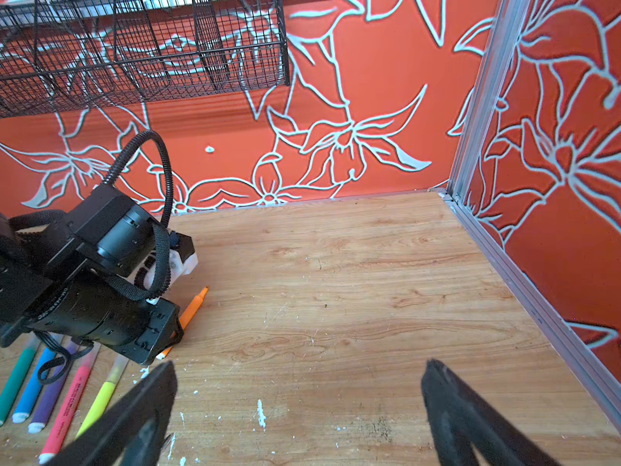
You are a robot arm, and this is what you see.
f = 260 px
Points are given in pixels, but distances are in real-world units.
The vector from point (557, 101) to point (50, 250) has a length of 25.4 inches.
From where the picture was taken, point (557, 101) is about 15.8 inches away.
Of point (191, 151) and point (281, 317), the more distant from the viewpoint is point (191, 151).
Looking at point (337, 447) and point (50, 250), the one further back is point (337, 447).
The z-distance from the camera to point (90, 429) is 2.5 inches.
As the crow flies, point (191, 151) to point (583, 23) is 26.6 inches.
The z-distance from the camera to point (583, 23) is 13.9 inches.
